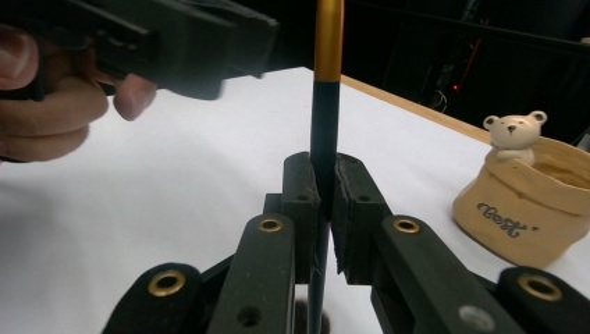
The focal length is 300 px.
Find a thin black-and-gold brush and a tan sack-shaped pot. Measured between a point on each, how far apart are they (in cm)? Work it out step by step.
Thin black-and-gold brush: at (327, 77), depth ≈ 8.4 cm
Tan sack-shaped pot: at (536, 202), depth ≈ 19.8 cm
Gap in the image plane ≈ 15.9 cm
Depth gap = 19.8 − 8.4 = 11.4 cm
Distance = √(gap in the image plane² + depth gap²) = √(15.9² + 11.4²) = 19.6 cm
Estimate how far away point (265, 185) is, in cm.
29.0
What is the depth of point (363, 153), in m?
0.354
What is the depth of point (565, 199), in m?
0.187
